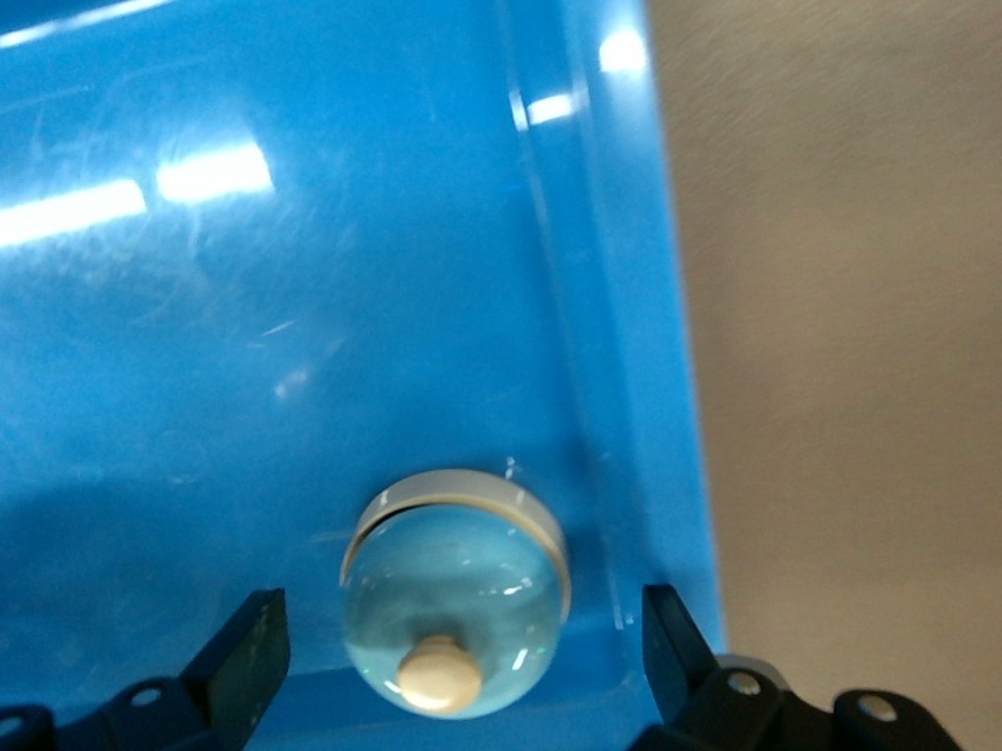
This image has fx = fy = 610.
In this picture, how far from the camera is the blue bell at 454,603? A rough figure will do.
Approx. 6 in
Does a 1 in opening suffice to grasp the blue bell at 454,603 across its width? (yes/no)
No
